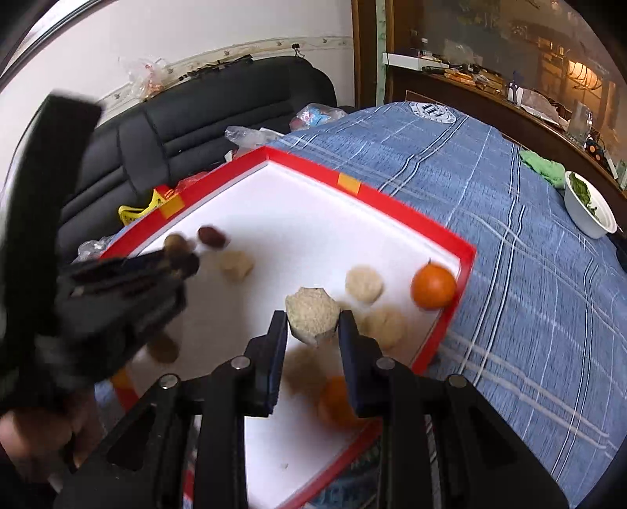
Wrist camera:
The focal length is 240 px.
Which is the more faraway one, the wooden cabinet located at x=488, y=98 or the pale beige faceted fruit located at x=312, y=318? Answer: wooden cabinet
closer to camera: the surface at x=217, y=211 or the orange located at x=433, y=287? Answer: orange located at x=433, y=287
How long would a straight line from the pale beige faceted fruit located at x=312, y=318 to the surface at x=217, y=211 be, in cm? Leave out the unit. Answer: 18
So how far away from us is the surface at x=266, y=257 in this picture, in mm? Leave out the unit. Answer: 196
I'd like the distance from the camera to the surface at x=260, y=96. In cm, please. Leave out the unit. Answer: 89
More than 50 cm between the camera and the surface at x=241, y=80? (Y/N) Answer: Y
